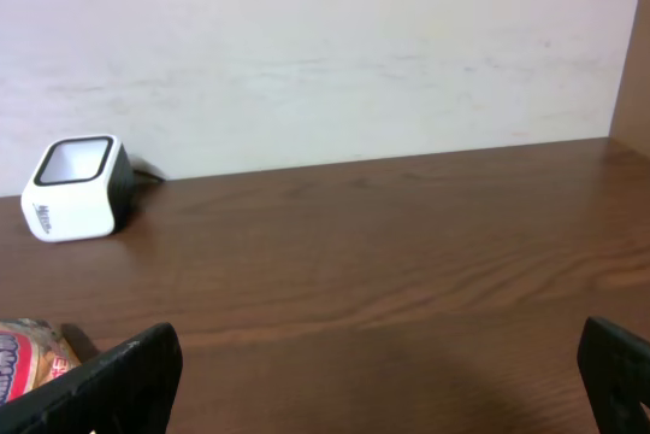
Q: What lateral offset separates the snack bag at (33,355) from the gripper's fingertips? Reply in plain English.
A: The side-to-side move that centers the gripper on the snack bag at (33,355) is 0.218 meters to the left.
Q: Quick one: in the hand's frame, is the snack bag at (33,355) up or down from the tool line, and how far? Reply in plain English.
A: In the gripper frame, the vertical correction needed to align with the snack bag at (33,355) is 0.113 meters down.
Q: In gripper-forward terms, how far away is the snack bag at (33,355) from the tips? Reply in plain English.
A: Only counting the approach direction, the snack bag at (33,355) is forward of the fingertip plane by 0.115 meters.
